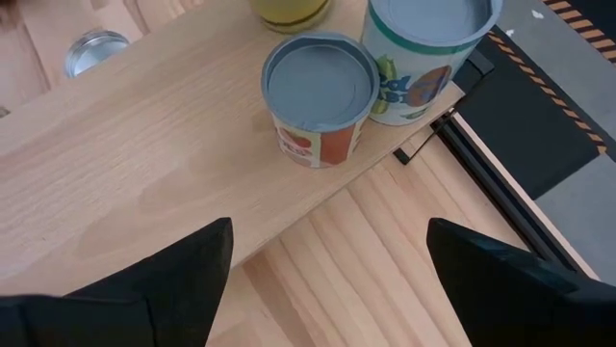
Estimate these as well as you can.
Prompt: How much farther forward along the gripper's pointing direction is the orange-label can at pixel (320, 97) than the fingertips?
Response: In the pointing direction, the distance still to close between the jaws and the orange-label can at pixel (320, 97) is 8.8 cm.

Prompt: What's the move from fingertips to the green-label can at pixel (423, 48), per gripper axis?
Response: To bring the fingertips to the green-label can at pixel (423, 48), the gripper must move 4.6 cm to the right, 6.0 cm up and 6.3 cm forward.

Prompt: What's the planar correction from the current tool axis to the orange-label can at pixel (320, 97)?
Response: To line the gripper up with the orange-label can at pixel (320, 97) in its own frame, it should move 0.2 cm to the left and 3.4 cm up.

